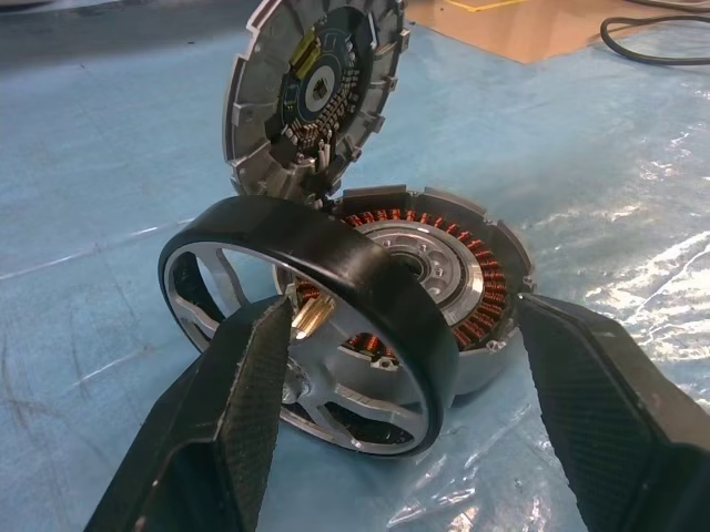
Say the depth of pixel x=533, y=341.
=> 0.097 m
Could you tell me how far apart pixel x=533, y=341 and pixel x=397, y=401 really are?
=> 0.039 m
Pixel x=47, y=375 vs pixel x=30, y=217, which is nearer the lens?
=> pixel x=47, y=375
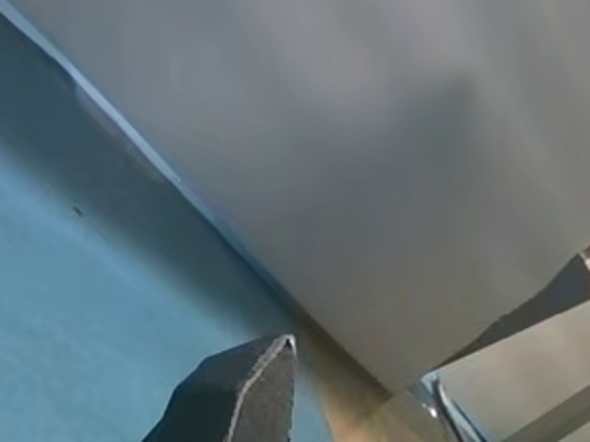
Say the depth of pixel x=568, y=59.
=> 0.689 m
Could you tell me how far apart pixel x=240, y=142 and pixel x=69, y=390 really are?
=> 0.351 m
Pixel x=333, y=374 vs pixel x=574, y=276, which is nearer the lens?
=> pixel x=333, y=374
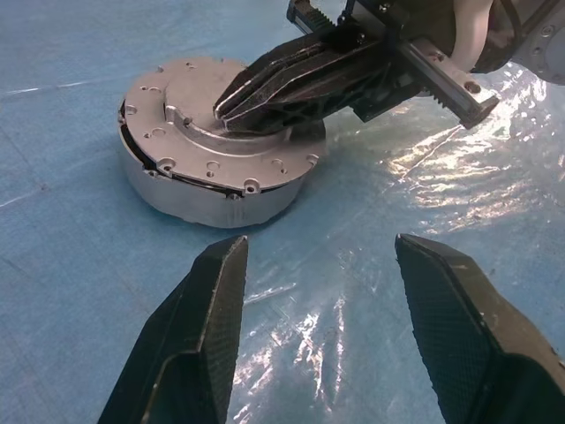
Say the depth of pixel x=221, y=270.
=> 0.077 m
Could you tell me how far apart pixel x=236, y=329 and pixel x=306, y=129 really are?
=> 0.102 m
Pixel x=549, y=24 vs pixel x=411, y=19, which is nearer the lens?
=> pixel x=411, y=19
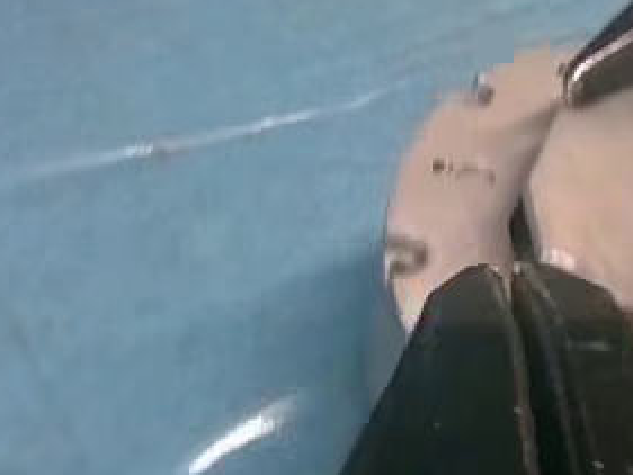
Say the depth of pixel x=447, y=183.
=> 0.118 m
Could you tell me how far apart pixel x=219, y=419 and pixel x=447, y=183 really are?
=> 0.046 m
